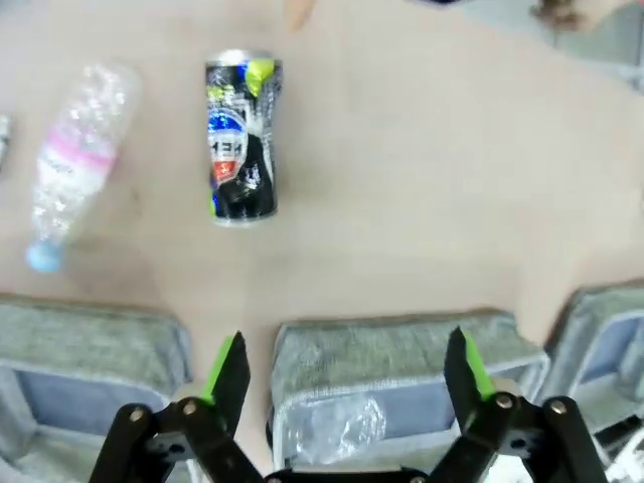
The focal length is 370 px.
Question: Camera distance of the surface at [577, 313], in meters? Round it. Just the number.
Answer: 0.38

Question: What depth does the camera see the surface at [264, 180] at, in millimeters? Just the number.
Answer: 237

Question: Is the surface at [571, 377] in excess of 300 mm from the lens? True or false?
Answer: true

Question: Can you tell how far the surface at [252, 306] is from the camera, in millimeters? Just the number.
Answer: 321

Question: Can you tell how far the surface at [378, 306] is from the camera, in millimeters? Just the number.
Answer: 343

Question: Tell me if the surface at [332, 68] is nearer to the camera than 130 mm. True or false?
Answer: false

